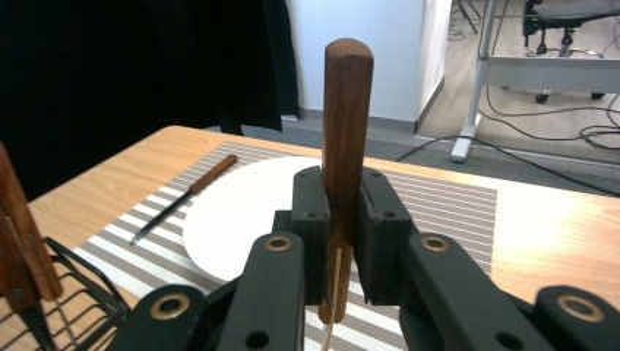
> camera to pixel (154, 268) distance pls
35.5 cm
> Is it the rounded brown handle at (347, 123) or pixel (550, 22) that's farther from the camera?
pixel (550, 22)
